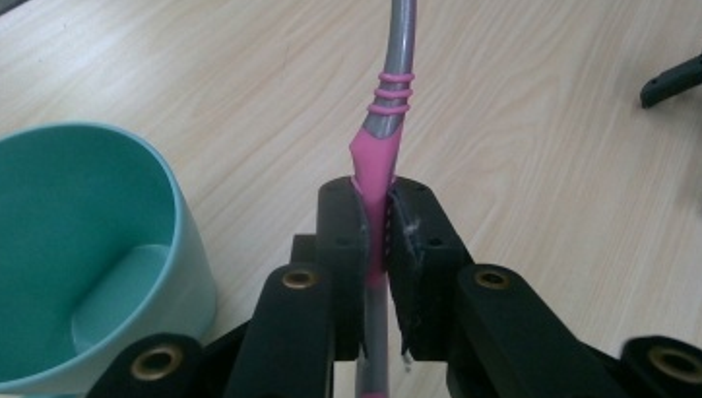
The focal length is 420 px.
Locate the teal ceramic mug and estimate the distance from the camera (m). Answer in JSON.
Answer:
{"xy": [45, 266], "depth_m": 0.179}

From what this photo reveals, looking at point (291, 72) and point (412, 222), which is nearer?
point (412, 222)

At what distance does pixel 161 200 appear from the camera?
18.0 cm

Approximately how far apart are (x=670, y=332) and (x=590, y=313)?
0.143 feet

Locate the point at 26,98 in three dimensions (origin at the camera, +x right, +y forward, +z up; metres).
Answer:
(-0.217, 0.267, 0.067)

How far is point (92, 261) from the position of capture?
0.666 ft

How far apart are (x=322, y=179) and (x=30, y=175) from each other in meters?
0.150

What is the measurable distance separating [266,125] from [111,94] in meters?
0.109

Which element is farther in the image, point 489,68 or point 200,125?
point 489,68

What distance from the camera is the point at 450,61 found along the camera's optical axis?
0.322 meters

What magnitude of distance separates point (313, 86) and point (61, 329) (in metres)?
0.207

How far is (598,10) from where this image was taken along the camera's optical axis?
0.371 metres

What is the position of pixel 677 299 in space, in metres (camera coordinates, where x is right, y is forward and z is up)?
(0.186, 0.249, -0.057)

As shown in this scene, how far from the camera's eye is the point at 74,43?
294 millimetres

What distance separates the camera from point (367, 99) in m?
0.295

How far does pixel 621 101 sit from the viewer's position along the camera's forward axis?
12.56 inches

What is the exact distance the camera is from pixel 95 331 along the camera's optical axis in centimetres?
20.4

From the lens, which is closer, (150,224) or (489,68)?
(150,224)
